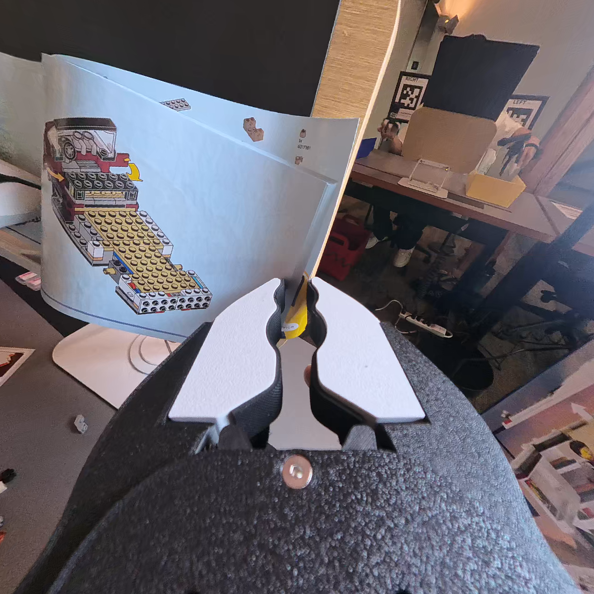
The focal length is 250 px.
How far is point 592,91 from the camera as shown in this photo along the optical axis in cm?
138.5

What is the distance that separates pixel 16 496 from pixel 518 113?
2.766 metres

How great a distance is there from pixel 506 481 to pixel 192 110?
0.171 m

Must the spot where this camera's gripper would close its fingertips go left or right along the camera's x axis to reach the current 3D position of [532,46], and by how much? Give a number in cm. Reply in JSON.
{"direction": "right", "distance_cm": 72.2}

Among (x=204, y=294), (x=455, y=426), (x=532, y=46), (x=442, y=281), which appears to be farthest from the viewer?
(x=442, y=281)

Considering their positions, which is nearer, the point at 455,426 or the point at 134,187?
the point at 455,426

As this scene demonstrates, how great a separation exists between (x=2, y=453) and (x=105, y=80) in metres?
0.328

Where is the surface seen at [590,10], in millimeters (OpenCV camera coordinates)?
(4293, -4194, 3642)

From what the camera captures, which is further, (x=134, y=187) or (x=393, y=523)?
(x=134, y=187)

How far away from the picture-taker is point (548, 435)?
16.0 centimetres

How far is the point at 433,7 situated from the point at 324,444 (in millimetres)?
6139

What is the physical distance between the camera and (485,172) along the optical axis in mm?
1252

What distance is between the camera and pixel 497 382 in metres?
1.337

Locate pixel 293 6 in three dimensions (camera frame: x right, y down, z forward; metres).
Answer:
(-0.002, -0.123, 0.106)

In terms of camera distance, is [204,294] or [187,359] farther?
[204,294]

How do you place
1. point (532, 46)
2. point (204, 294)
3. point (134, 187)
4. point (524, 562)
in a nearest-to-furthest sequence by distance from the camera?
point (524, 562)
point (134, 187)
point (204, 294)
point (532, 46)

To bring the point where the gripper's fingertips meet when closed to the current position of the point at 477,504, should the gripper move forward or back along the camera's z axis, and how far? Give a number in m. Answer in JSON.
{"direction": "back", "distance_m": 0.096}

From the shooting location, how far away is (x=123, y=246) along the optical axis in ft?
0.448

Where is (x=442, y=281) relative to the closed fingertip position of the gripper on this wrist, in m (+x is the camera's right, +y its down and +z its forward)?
(1.075, -0.109, 1.696)

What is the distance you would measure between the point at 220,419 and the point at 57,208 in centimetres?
14.7

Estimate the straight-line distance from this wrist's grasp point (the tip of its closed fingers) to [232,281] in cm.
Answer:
3.8

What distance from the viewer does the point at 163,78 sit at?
13.2 centimetres

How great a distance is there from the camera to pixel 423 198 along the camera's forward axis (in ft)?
3.705

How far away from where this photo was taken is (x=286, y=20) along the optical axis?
0.355ft

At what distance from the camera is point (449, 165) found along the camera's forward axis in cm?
117.1

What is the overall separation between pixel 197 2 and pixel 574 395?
289 mm

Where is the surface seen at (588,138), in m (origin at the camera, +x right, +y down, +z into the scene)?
(1.723, -0.934, 1.471)
